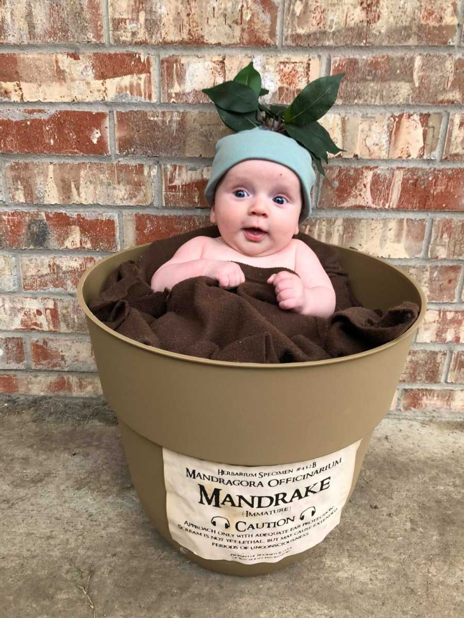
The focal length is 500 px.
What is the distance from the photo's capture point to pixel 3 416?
118cm

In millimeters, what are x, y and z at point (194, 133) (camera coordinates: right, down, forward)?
(-76, -351, 994)

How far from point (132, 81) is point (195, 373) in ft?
2.15

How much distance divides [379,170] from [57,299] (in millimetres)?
757

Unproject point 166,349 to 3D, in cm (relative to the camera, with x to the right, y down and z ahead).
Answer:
(-9, 6, 69)

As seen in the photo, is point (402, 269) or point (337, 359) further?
point (402, 269)

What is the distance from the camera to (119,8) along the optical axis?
0.92m

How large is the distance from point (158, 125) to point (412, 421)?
2.91ft

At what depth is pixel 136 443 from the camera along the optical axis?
75 cm

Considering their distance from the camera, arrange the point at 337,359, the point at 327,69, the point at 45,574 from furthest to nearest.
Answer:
the point at 327,69 → the point at 45,574 → the point at 337,359

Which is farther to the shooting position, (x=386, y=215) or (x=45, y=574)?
(x=386, y=215)

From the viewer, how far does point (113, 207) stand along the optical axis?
3.48ft

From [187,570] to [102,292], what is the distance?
0.49 meters

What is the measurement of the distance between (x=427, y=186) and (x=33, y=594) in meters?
1.02

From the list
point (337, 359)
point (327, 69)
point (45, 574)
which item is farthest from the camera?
point (327, 69)

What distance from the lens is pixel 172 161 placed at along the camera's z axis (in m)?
1.02

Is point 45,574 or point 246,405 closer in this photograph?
point 246,405

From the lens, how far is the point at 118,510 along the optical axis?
0.93 metres

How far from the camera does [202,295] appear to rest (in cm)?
77

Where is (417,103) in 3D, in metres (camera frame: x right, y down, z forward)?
(0.36, -0.40, 0.96)

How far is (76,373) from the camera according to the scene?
122 cm

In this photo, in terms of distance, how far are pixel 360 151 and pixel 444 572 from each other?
78cm

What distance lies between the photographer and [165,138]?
1.00m
